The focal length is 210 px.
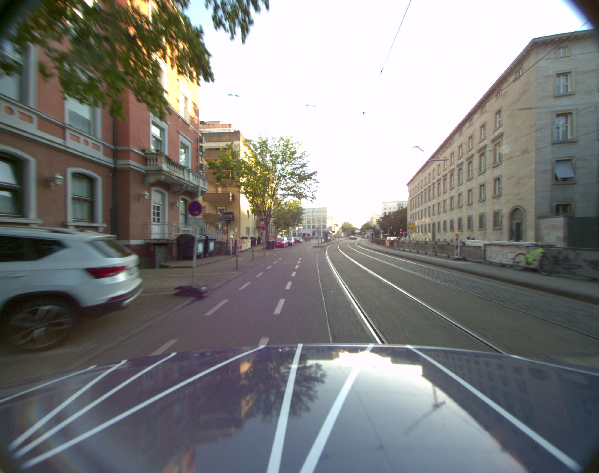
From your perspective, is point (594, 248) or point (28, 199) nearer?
point (28, 199)

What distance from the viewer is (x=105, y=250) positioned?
366 cm

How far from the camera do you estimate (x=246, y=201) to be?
30.4m

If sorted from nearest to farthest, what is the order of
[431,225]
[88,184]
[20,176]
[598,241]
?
[20,176] < [88,184] < [598,241] < [431,225]

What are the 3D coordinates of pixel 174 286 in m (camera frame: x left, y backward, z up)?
(4.06, -6.77, -1.51)

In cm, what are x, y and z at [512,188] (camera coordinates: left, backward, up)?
(-2378, -2363, 561)

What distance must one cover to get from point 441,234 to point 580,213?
83.7ft

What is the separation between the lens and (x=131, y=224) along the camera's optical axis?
34.0 ft

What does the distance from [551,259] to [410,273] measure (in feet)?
14.0

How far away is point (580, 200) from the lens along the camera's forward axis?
1964 centimetres

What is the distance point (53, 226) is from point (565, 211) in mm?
36597

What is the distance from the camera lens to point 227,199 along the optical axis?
26859 mm

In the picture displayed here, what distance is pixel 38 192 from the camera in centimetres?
739

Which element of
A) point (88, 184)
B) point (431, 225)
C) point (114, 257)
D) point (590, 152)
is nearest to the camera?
point (114, 257)

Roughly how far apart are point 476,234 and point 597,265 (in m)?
30.8

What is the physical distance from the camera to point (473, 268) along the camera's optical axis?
370 inches

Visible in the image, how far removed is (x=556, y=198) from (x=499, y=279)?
22879mm

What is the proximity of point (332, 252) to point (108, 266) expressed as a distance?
17473 mm

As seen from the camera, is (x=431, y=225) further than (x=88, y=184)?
Yes

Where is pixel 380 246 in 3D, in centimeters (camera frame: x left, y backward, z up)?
(-1096, -2892, -102)

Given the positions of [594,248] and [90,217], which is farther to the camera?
[594,248]

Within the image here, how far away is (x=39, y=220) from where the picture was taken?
7441 mm

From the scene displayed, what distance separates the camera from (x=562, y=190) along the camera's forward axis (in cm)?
2000
